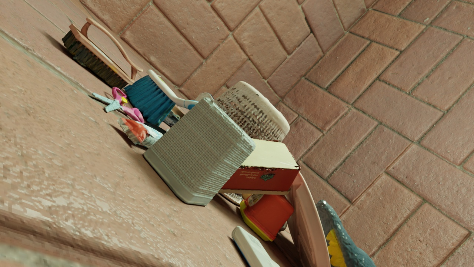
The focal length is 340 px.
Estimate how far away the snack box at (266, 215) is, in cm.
62.9
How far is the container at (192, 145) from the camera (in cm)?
45.2
